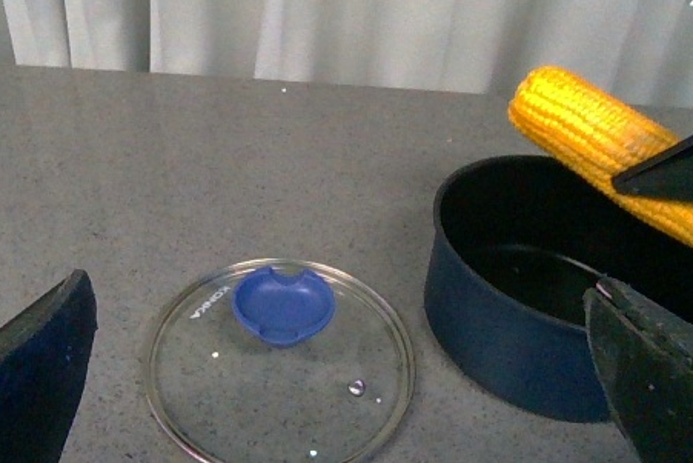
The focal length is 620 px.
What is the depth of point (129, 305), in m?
0.429
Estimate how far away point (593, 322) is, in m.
0.098
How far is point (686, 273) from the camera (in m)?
0.383
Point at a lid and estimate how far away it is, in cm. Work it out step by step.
Location: (281, 383)
Edge pixels: (145, 372), (415, 372)
Span in pixels = 415 - 145 = 270 px
True span: about 16.7 cm
Distance = focal length * true span / span in pixels = 620 * 16.7 / 270 = 38.3 cm
